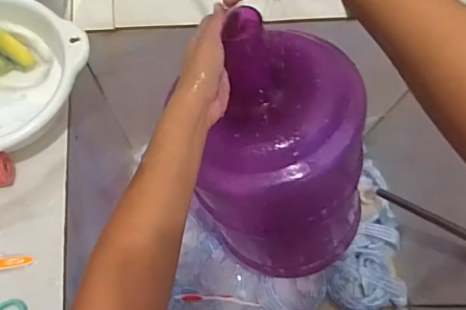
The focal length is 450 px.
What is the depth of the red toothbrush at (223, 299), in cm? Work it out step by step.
Edges: (176, 298), (260, 304)
Real size parallel to the image plane: about 15.7 cm
Apparent size = sqrt((260 - 176)^2 + (304 - 298)^2) = 84 px
Depth = focal length * real size / apparent size = 450 * 15.7 / 84 = 84.1 cm
